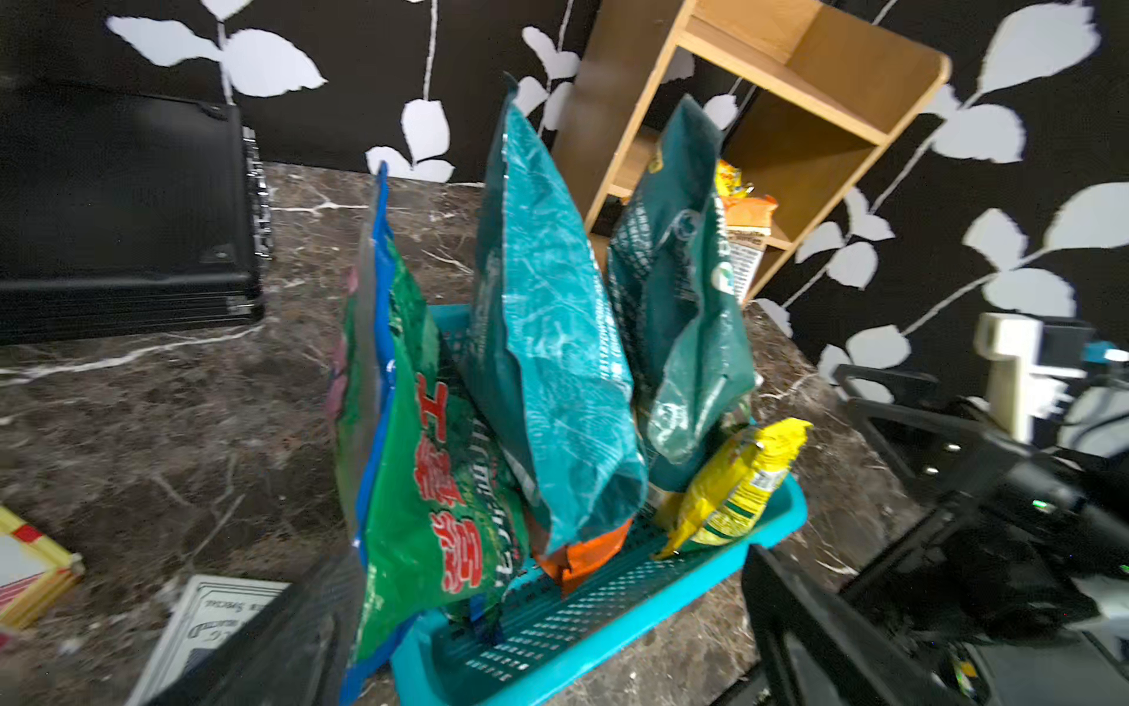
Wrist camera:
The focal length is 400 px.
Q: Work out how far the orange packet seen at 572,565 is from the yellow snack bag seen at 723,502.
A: 119 mm
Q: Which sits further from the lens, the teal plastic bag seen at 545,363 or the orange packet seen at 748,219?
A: the orange packet
